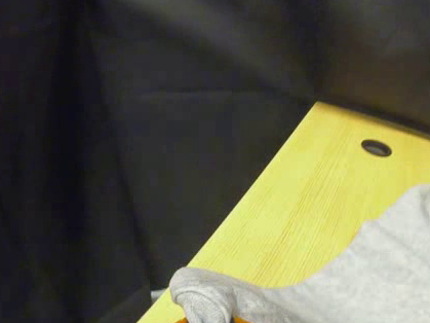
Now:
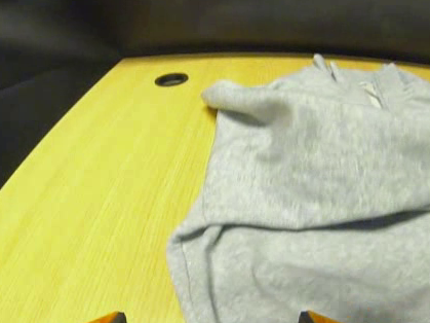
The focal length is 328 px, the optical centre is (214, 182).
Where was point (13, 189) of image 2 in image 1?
[240, 222]
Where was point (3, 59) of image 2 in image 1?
[209, 63]
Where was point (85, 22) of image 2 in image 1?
[308, 58]
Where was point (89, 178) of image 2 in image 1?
[327, 235]
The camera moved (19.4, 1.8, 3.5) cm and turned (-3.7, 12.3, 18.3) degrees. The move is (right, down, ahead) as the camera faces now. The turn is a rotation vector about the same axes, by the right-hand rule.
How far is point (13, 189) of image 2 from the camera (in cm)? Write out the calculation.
Same point in image 1: (240, 222)
Lens distortion: too large to triangulate
Depth ≈ 33.0 cm
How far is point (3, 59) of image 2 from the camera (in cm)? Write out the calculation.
Same point in image 1: (209, 63)
Lens distortion: too large to triangulate
Depth ≈ 49.2 cm
